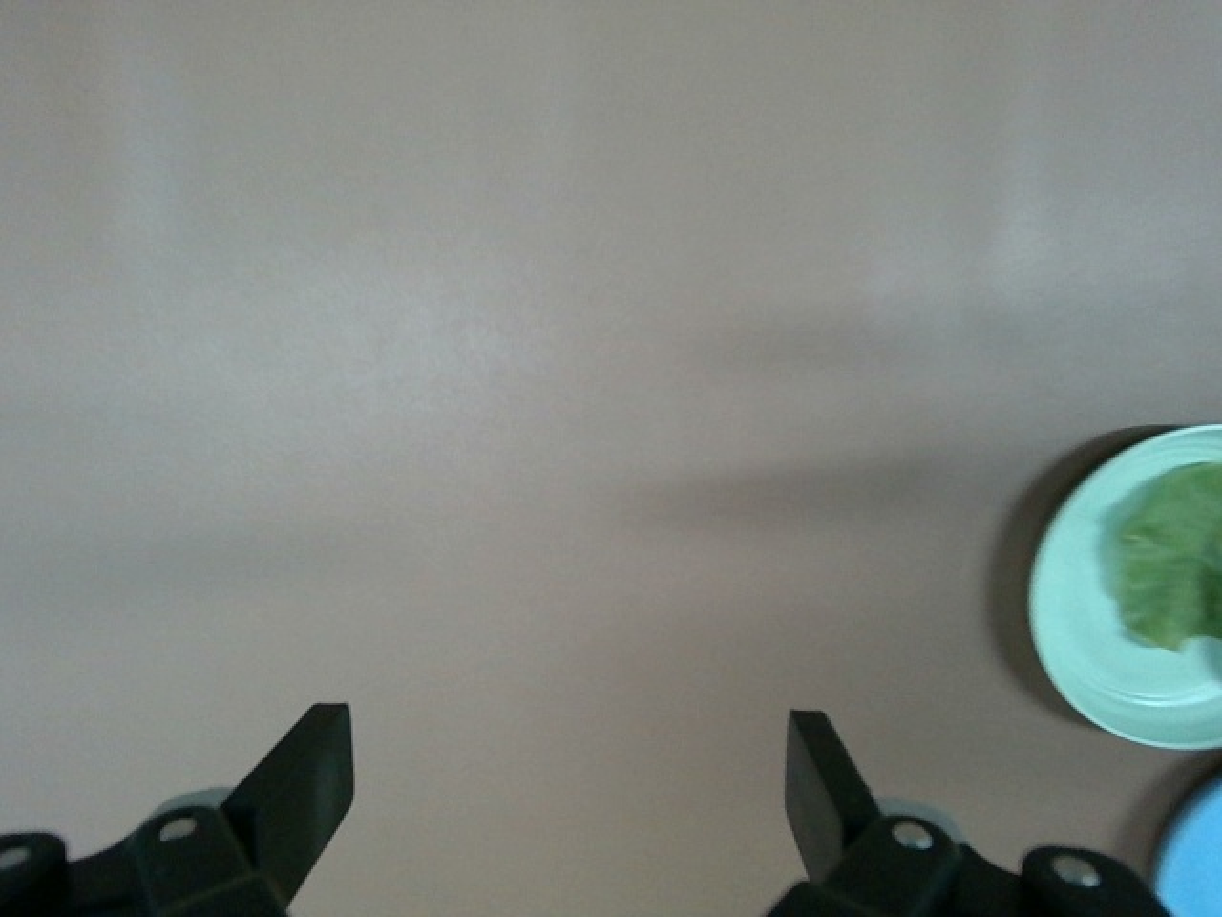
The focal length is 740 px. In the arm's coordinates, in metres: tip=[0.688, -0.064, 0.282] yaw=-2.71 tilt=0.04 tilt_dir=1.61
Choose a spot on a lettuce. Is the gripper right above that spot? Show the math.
Lettuce: pixel (1165, 545)
Where the gripper would land: (608, 508)
Offset right in the image ≈ 0.336 m
Offset up in the image ≈ -0.027 m
Image right, in the arm's axes = (cos(yaw), sin(yaw)) = (cos(-2.71), sin(-2.71)) = (-0.908, -0.418)
Image up, in the arm's axes = (-sin(yaw), cos(yaw)) = (0.418, -0.908)
Move = offset right × image right + offset up × image up = 0.336 × (-0.908, -0.418) + (-0.027) × (0.418, -0.908) = (-0.316, -0.116) m
Target = tip + move = (0.688, -0.064) + (-0.316, -0.116) = (0.372, -0.180) m
Length of the move = √((-0.316)² + (-0.116)²) = 0.337 m
Lined up (within 0.02 m)? 0.337 ≥ 0.02, so no
